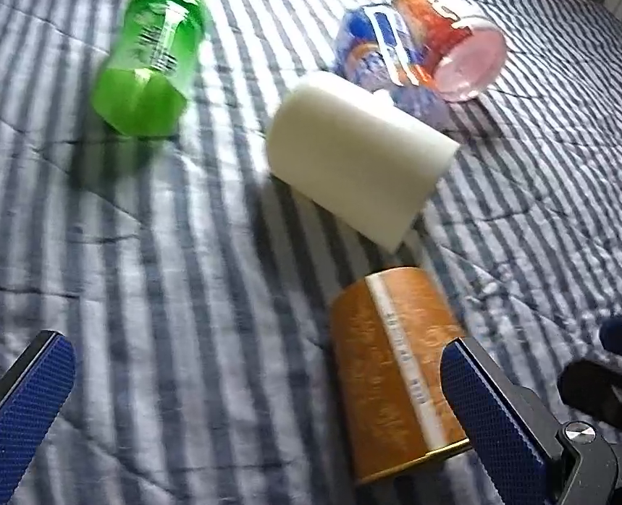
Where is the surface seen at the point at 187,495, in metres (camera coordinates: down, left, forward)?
(0.108, 0.050, 0.169)

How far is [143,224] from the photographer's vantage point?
23.3 cm

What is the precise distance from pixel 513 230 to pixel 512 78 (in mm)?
223

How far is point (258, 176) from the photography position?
272 millimetres

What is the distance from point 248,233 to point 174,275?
0.049 meters

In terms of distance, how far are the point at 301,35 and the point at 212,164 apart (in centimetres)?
18.5

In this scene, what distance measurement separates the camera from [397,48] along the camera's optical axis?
0.290 meters

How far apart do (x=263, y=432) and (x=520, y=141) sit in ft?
1.086

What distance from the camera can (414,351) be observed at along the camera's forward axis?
171 mm

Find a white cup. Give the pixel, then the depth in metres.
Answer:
(358, 160), 0.224 metres

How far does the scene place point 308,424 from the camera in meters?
0.201

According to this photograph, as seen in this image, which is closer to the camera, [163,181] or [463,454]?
[463,454]

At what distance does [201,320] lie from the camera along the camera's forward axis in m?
0.214

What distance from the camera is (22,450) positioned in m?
0.077

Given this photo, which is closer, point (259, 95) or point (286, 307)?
point (286, 307)

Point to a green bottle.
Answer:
(152, 54)

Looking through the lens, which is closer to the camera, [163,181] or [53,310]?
[53,310]

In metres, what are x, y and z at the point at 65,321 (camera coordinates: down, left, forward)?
(0.037, 0.118, 0.193)

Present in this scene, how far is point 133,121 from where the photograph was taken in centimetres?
25.1
